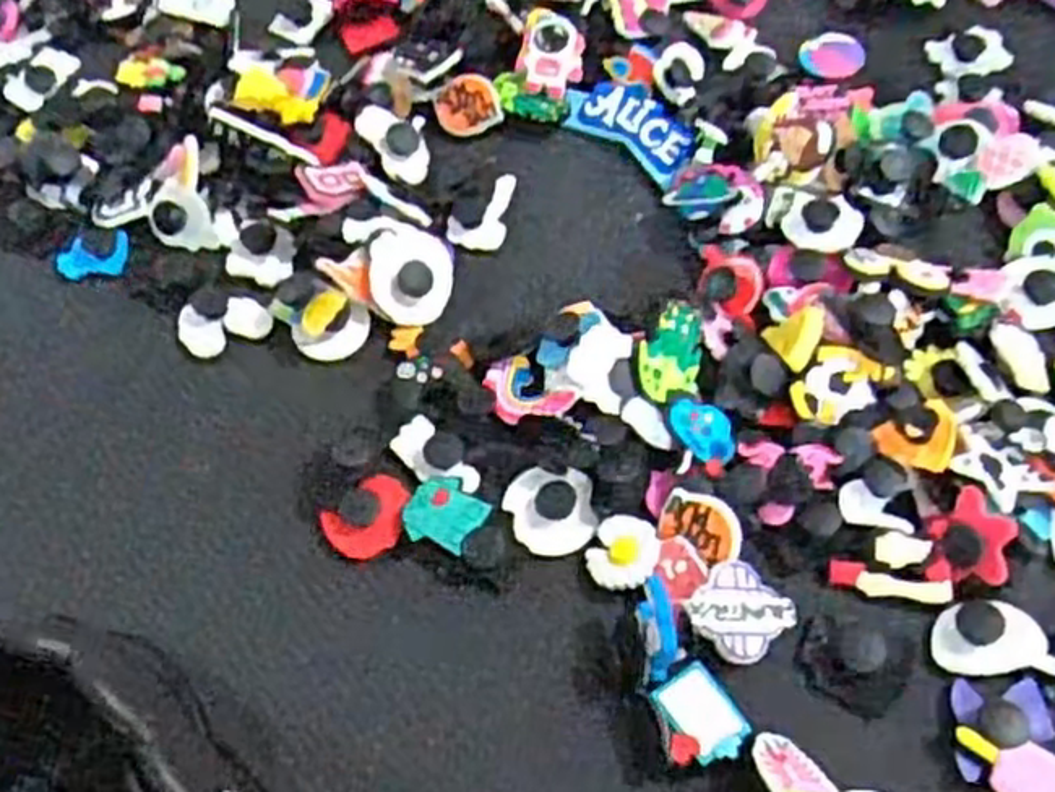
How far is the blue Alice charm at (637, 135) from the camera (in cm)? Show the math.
Edge pixels: (570, 90), (685, 164)
Physical size ≈ 4.9 cm
Size in the image = √((685 − 570)² + (164 − 90)²) = 137 px
Focal length ≈ 1060 px
Distance = focal length × physical size / size in the image = 1060 × 4.9 / 137 = 37.9 cm
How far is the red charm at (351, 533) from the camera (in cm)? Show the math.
Edge pixels: (331, 548), (409, 490)
Physical size ≈ 2.8 cm
Size in the image = √((409 − 331)² + (548 − 490)²) = 97 px
Distance = focal length × physical size / size in the image = 1060 × 2.8 / 97 = 30.6 cm
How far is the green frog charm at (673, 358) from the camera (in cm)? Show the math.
Edge pixels: (668, 301), (668, 401)
Physical size ≈ 2.9 cm
Size in the image = 401 − 301 = 100 px
Distance = focal length × physical size / size in the image = 1060 × 2.9 / 100 = 30.7 cm
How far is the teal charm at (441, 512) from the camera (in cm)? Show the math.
Edge pixels: (457, 478), (411, 541)
Physical size ≈ 2.2 cm
Size in the image = √((457 − 411)² + (541 − 478)²) = 78 px
Distance = focal length × physical size / size in the image = 1060 × 2.2 / 78 = 29.9 cm
